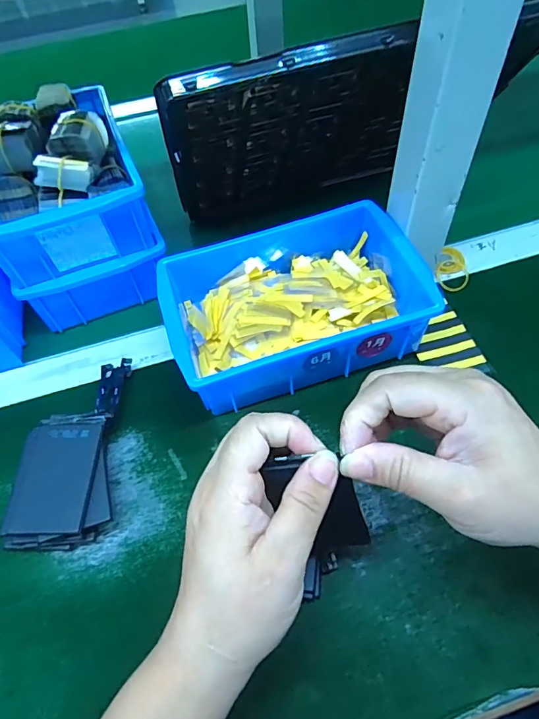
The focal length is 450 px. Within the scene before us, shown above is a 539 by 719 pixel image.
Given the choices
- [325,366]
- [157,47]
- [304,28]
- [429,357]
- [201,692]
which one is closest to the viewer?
[201,692]

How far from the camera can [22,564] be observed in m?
0.307

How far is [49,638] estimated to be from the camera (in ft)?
0.917

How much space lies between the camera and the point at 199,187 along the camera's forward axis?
1.470ft

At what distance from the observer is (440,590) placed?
0.920 feet

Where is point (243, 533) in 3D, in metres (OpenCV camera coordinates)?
(-0.011, 0.073, 0.189)

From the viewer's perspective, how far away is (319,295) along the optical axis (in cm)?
38.5

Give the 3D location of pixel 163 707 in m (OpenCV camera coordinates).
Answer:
(-0.043, 0.142, 0.183)

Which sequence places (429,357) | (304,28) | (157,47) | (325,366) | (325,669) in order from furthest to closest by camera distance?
(157,47)
(304,28)
(429,357)
(325,366)
(325,669)

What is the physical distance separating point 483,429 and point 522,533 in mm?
49

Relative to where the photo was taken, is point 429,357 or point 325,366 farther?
point 429,357

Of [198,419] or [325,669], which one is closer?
[325,669]

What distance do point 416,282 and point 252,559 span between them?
0.808ft

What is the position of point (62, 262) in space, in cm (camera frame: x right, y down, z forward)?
(-17.1, -8.0, 37.3)

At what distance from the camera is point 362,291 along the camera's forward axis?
15.12 inches

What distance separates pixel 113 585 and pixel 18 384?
0.648 ft

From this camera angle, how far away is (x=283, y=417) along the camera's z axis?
0.215 metres

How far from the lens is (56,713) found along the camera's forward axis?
0.852ft

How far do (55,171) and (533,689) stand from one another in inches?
18.41

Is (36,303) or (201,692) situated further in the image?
(36,303)

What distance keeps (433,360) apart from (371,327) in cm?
8.7

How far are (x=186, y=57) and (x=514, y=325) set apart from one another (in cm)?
83.4

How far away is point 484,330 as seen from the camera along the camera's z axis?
389 millimetres
